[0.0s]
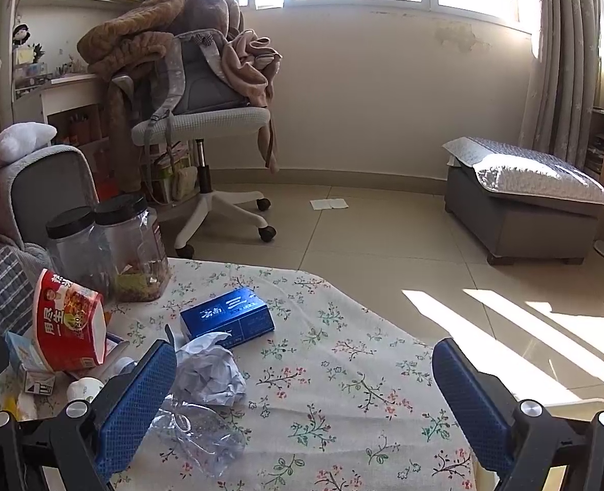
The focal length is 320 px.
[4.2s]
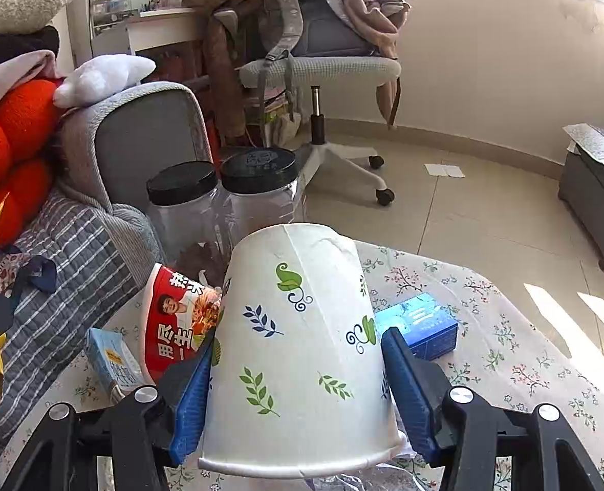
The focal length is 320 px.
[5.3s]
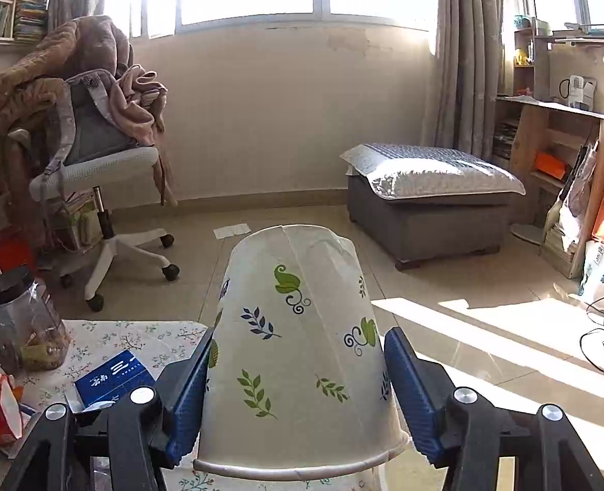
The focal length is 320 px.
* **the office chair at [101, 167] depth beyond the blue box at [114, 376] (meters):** 0.474
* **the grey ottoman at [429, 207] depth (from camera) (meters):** 1.028
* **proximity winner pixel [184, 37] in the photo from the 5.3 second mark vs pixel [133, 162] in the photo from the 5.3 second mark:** pixel [133, 162] in the photo from the 5.3 second mark
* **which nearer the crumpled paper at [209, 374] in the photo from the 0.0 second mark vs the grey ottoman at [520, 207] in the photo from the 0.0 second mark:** crumpled paper
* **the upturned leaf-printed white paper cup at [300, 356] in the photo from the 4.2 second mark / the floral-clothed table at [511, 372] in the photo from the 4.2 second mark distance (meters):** 0.329
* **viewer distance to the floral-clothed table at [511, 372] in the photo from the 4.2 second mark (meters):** 0.281
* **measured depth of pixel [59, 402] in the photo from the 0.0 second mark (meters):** 0.271
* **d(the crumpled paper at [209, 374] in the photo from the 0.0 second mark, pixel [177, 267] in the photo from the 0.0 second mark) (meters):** 0.291
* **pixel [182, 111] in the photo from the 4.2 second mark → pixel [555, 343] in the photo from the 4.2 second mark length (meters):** 0.908
